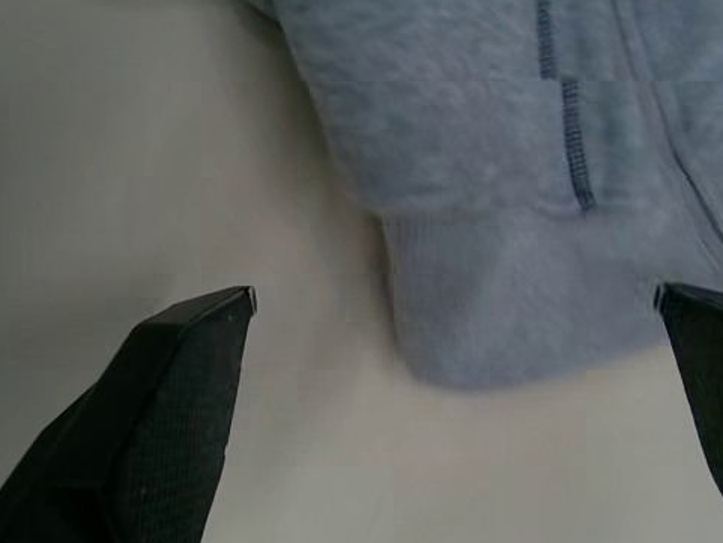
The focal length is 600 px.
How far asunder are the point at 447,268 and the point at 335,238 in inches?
1.26

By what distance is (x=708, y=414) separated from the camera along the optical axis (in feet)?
0.284

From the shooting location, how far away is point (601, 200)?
6.79 inches

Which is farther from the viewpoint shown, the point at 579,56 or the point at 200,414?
the point at 579,56

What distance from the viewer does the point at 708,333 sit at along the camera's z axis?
0.279ft

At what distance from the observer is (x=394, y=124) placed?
115 mm

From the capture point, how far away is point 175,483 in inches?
2.80

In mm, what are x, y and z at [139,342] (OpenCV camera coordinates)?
(-27, 9, 73)

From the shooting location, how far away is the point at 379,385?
16.4 centimetres

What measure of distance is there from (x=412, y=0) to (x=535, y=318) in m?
0.092

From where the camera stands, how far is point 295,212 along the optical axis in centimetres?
15.1

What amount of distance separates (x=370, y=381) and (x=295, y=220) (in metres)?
0.048

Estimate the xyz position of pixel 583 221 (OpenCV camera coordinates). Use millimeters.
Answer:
(65, -14, 169)

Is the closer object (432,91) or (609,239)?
(432,91)

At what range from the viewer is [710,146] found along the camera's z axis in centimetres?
19.8

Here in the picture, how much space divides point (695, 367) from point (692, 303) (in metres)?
0.010

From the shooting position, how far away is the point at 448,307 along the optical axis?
14.8cm

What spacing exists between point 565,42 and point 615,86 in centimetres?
2.2

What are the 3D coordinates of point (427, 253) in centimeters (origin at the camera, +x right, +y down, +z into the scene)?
(1.6, -0.4, 13.9)

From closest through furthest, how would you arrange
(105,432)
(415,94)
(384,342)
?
(105,432)
(415,94)
(384,342)

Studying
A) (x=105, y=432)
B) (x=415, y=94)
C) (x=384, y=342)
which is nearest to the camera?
(x=105, y=432)

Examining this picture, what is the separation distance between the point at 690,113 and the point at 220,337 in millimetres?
182
